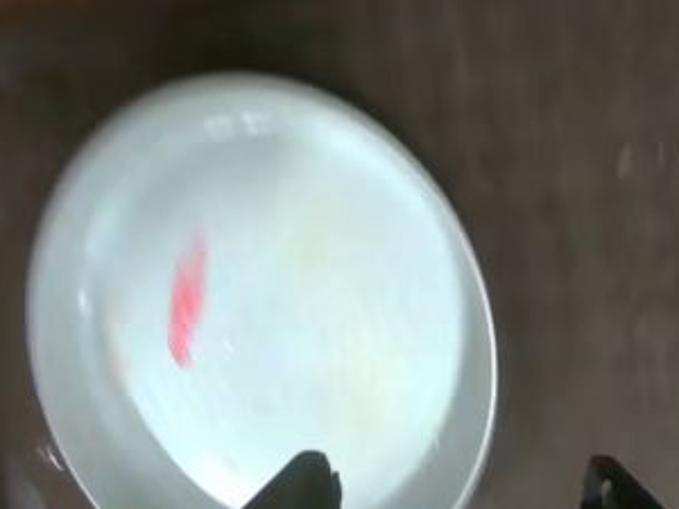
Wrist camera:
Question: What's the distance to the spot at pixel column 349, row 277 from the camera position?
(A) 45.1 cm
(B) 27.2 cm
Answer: B

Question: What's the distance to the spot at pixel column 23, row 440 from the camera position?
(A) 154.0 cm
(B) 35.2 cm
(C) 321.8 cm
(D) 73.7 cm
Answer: B

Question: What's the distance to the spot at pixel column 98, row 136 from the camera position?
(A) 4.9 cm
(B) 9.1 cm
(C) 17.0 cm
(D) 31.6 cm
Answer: D

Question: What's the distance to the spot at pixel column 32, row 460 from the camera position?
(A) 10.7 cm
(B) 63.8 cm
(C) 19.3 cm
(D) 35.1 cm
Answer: D

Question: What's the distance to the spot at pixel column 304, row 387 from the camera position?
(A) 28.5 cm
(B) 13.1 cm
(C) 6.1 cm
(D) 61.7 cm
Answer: A

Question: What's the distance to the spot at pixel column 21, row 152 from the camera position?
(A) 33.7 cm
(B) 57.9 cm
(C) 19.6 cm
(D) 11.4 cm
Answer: A

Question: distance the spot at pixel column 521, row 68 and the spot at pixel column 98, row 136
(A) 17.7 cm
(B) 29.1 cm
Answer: A

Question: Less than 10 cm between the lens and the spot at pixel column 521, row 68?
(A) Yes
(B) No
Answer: B

